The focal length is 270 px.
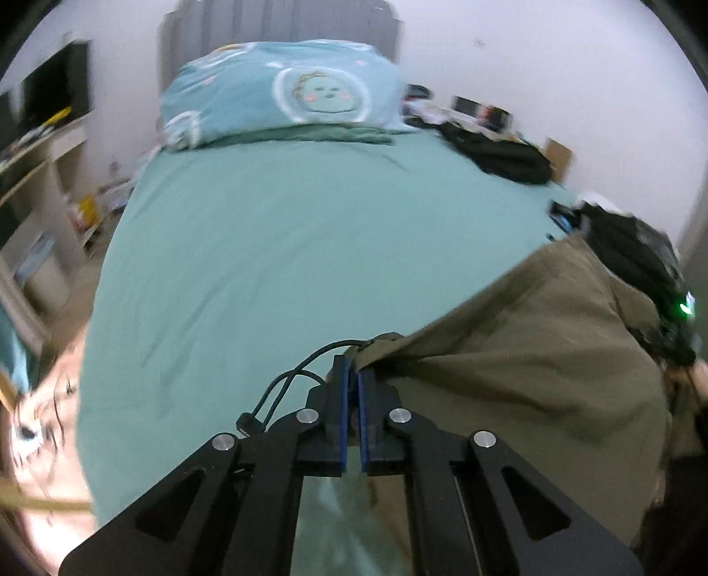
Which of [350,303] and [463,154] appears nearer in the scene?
[350,303]

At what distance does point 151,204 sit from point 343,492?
1.806 ft

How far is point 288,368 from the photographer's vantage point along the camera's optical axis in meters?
0.231

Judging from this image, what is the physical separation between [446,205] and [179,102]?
94.1cm

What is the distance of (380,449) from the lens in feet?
0.215

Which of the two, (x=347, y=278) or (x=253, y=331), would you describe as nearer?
(x=253, y=331)

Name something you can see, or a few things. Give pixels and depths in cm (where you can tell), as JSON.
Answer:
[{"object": "bed", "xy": [310, 248], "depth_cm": 35.5}, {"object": "black cord", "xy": [276, 402]}]

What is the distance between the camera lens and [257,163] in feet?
1.849

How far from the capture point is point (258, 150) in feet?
2.066

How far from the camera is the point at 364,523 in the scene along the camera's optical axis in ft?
0.461

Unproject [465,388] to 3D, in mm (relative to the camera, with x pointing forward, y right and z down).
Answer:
(162, 77, 66)

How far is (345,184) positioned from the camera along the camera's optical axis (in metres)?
0.515

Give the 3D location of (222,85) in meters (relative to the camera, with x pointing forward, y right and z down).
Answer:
(0.615, -0.408, -0.649)

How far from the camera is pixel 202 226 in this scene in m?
0.367

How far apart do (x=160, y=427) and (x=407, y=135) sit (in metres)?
1.113

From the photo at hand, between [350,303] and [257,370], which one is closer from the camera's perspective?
[257,370]

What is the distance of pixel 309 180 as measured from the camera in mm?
510

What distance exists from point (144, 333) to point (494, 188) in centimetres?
81.1
